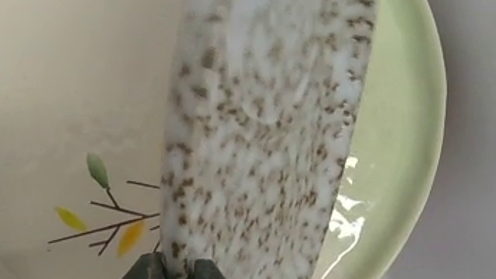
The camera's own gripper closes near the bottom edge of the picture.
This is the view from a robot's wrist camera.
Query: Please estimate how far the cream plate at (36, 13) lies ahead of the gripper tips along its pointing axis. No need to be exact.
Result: Roughly 10 cm ahead of the tips.
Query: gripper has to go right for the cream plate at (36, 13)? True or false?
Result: false
